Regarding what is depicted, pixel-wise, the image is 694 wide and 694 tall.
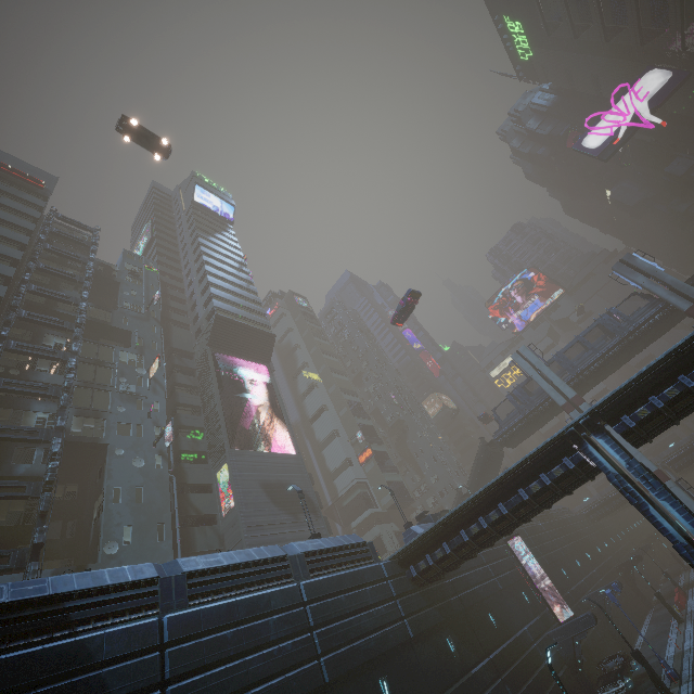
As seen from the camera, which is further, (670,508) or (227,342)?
(227,342)

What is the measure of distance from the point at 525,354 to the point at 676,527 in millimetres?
28220

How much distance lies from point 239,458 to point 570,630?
2916cm

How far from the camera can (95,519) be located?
25500 mm

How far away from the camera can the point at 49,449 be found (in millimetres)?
23562

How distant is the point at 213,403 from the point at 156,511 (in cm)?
1266

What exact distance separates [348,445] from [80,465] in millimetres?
41652

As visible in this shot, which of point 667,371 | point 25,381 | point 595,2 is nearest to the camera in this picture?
point 667,371

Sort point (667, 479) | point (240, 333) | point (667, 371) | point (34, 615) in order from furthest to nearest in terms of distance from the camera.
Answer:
point (240, 333)
point (667, 479)
point (667, 371)
point (34, 615)

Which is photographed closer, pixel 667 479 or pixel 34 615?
pixel 34 615

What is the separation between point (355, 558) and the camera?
1952 cm

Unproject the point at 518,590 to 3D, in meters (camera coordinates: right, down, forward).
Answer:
(13.64, 19.31, 27.53)

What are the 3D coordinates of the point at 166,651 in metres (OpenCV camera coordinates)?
(-5.86, 9.87, 11.26)

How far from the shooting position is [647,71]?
52.2 m

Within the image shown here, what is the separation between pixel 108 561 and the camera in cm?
2242

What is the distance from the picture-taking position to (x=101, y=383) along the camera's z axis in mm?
31312

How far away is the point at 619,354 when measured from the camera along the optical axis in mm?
36750

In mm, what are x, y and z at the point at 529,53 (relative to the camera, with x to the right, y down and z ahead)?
(36563, -58696, 69438)

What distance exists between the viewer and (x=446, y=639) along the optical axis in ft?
63.2

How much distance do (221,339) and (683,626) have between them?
54.5 m

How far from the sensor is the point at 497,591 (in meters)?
25.2

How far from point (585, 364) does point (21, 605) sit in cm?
4590

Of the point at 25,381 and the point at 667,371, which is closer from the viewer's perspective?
the point at 667,371
